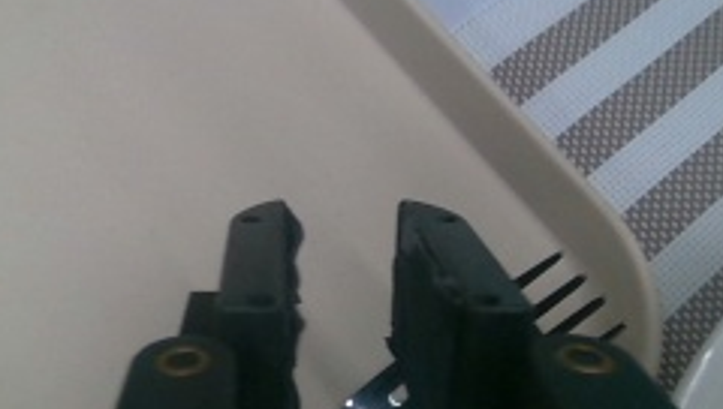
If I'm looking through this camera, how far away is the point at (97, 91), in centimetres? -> 15 cm
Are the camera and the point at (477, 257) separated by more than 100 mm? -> No
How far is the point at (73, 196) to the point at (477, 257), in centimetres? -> 10 cm
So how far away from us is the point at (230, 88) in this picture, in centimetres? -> 15 cm
